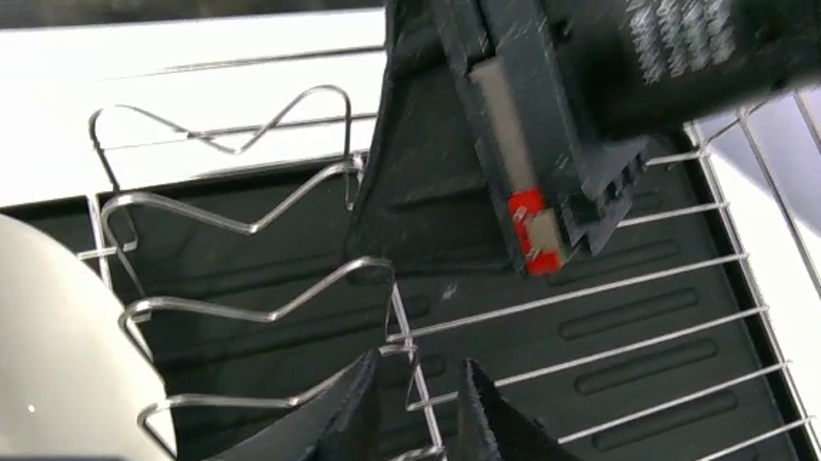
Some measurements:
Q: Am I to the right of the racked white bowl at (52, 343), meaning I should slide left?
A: Yes.
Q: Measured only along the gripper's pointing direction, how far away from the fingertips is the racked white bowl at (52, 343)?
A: 35 mm.
